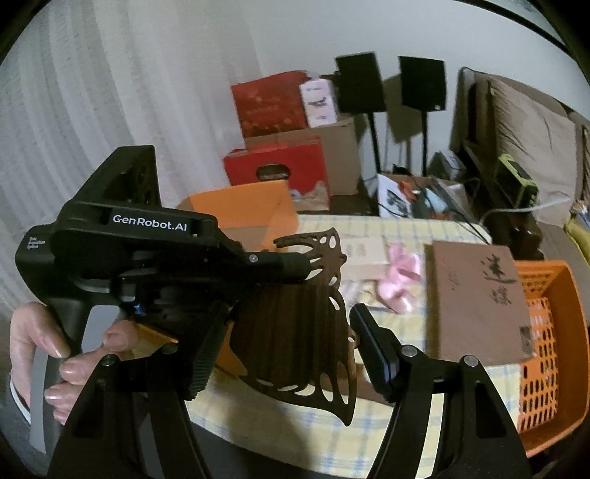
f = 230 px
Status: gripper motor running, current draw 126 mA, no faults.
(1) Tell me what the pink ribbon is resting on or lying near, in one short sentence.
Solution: The pink ribbon is on the table with the checked cloth.
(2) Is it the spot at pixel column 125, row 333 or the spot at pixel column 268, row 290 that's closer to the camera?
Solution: the spot at pixel column 125, row 333
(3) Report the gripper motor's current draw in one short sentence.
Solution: The gripper motor is drawing 126 mA.
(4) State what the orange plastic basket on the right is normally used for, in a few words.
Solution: Holding and carrying things
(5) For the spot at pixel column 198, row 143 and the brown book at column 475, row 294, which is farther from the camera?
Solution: the spot at pixel column 198, row 143
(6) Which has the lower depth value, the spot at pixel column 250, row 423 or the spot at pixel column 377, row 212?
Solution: the spot at pixel column 250, row 423
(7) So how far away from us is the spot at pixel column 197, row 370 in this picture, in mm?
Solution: ~68 millimetres
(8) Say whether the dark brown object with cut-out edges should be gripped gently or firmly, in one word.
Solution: Gently
